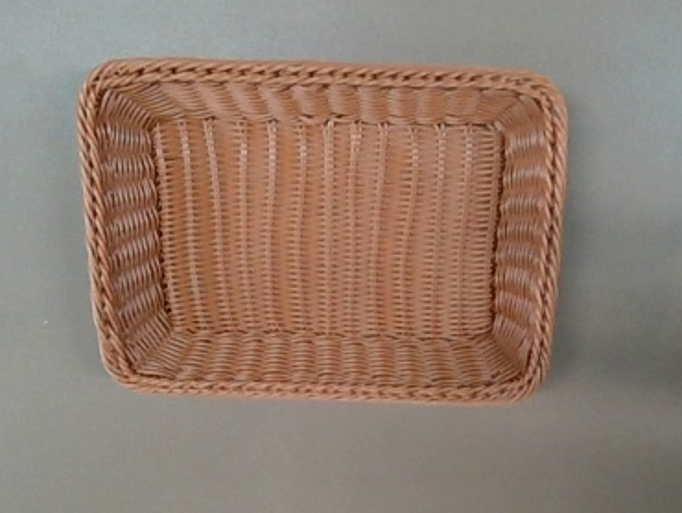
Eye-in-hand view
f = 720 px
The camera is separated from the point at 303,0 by 22 inches.
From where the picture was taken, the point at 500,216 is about 23 inches away.
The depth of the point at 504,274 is 23 inches.
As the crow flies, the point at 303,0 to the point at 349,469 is 15 inches.
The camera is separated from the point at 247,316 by 24 inches.
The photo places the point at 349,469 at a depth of 25 inches.
